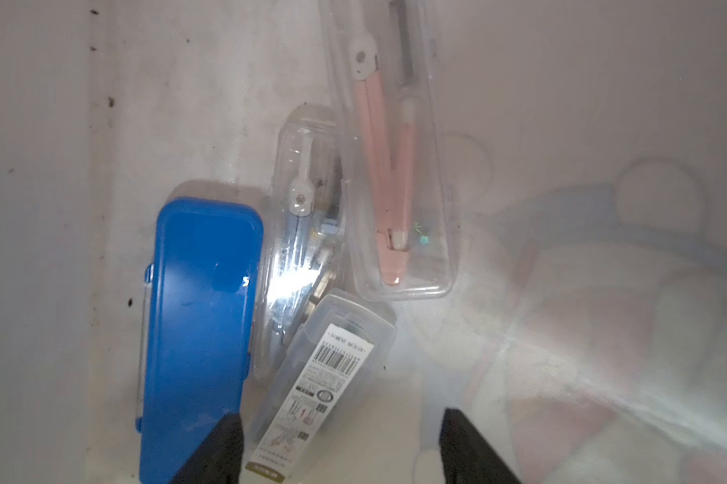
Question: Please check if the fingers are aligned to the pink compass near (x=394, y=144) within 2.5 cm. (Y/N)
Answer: N

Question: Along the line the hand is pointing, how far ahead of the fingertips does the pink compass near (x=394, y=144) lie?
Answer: 9.9 cm from the fingertips.

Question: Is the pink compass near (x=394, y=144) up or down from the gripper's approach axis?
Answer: Move up.

